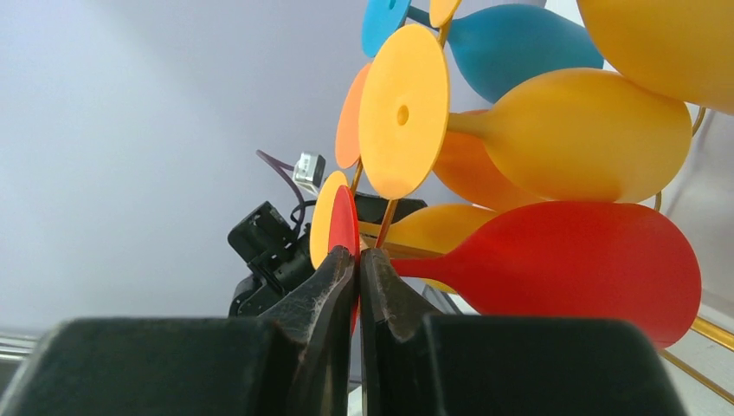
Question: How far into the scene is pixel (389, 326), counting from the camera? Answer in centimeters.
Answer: 6.7 centimeters

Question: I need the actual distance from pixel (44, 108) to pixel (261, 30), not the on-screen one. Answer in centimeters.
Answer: 39.1 centimeters

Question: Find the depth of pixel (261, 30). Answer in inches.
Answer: 25.2 inches

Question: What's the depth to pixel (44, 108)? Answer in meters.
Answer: 0.626 meters

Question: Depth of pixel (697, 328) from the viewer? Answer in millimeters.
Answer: 332 millimeters

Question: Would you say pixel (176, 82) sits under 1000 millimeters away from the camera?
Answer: yes

